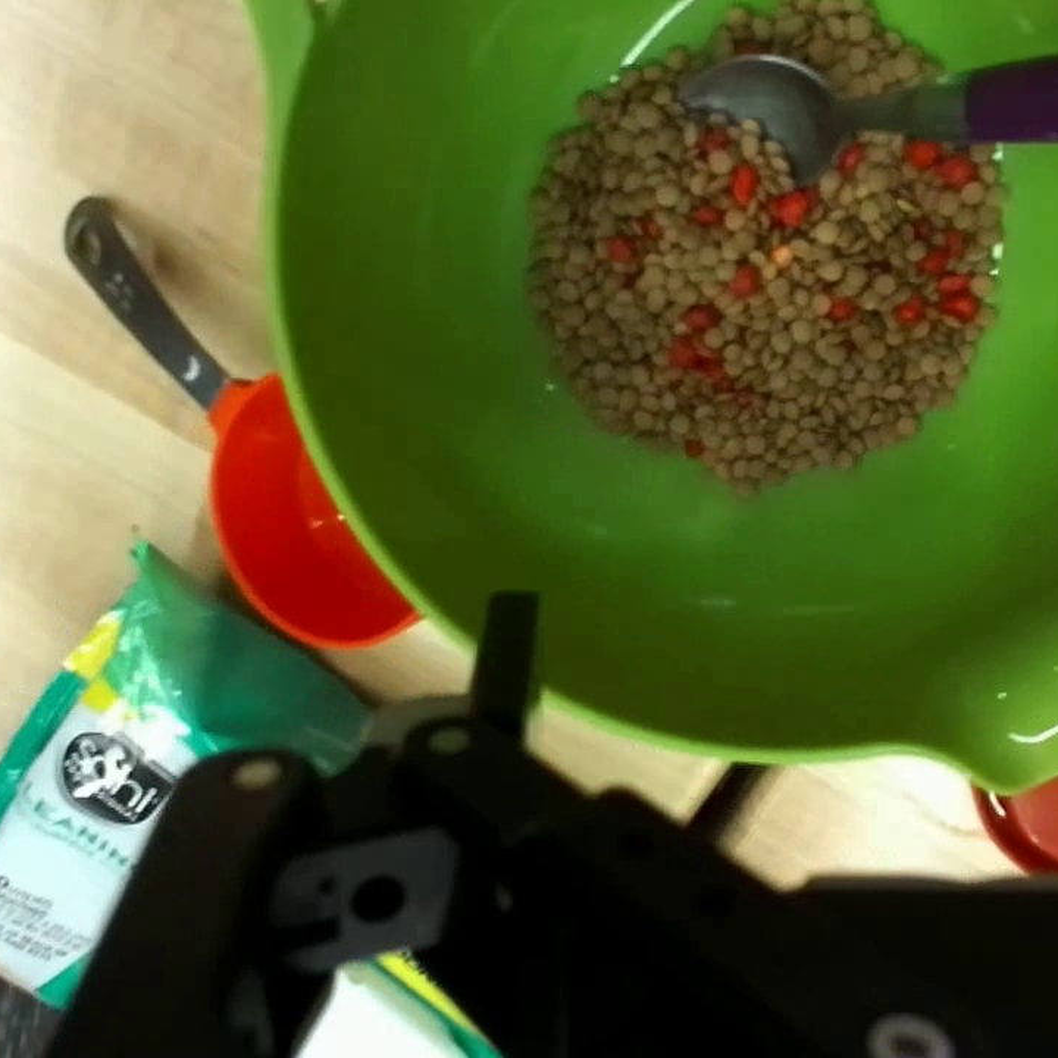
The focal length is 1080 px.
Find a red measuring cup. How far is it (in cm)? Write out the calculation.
Position in the image: (312, 582)
Opposite edges: (93, 197), (353, 647)
Size in the image = √((353 − 93)² + (647 − 197)²) = 520 px
Real size ≈ 14.3 cm
Depth = focal length × real size / size in the image = 1080 × 14.3 / 520 = 29.7 cm
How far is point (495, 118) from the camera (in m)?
0.24
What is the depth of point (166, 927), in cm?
8.8
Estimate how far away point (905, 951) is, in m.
0.09
